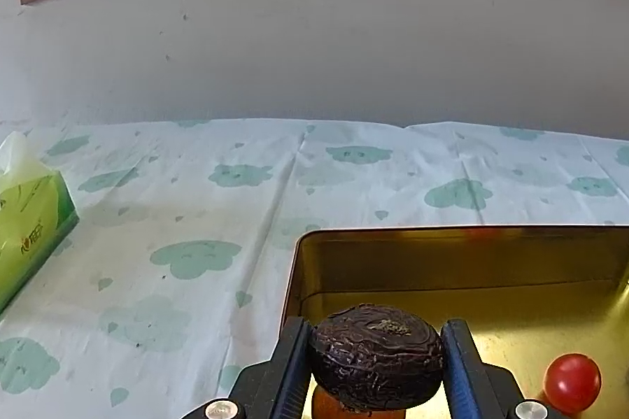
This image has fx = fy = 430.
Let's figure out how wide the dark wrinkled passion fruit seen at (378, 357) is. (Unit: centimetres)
~3.4 centimetres

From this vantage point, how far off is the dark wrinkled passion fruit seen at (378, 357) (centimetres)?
~10.2 centimetres

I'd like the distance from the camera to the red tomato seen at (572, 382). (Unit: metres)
~0.183 metres

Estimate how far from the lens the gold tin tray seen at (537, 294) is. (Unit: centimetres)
~26.8 centimetres

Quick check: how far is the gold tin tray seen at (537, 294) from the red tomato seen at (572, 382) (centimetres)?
~9.1 centimetres

